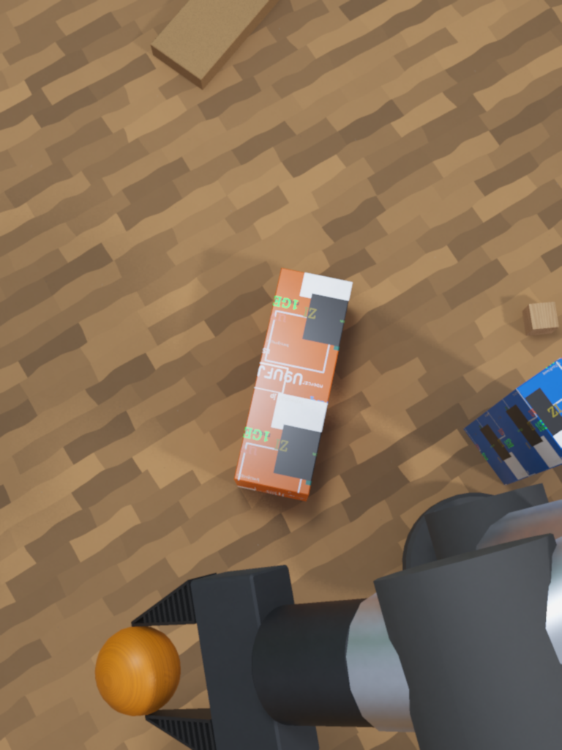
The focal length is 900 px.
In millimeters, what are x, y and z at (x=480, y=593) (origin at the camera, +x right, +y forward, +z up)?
(100, 455, -110)

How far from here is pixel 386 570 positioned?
2.900 ft

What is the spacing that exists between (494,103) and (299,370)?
391mm

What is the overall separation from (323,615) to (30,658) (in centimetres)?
43.6

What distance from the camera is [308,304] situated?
0.858 m

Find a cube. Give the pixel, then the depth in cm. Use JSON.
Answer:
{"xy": [540, 318], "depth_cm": 90.9}

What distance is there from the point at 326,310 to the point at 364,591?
0.901 ft

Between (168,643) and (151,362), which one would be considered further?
(151,362)

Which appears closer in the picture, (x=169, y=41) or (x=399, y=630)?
(x=399, y=630)

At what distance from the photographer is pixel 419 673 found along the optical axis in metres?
0.470

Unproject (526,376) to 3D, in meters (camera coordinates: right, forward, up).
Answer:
(0.251, 0.924, -0.001)

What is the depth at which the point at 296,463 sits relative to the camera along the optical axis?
32.53 inches

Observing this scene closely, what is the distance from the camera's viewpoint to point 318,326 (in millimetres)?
853

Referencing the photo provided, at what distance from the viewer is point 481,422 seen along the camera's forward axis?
842 millimetres

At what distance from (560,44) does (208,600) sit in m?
0.745

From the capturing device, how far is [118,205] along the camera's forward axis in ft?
3.160

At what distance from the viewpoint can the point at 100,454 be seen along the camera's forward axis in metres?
0.908

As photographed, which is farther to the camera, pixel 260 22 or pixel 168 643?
pixel 260 22
